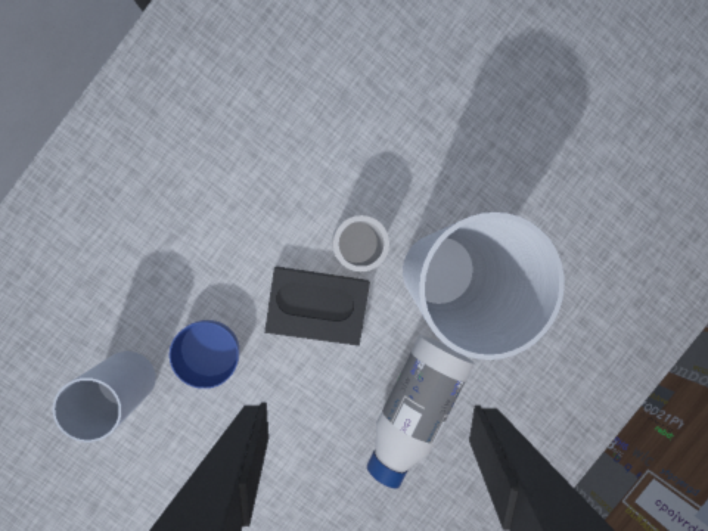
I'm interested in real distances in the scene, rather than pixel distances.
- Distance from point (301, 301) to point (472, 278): 14.0 cm
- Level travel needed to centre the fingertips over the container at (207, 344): 10.6 cm
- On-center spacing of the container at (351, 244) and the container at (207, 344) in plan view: 14.5 cm
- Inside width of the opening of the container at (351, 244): 3.3 cm
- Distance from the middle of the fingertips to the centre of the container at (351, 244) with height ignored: 5.3 cm
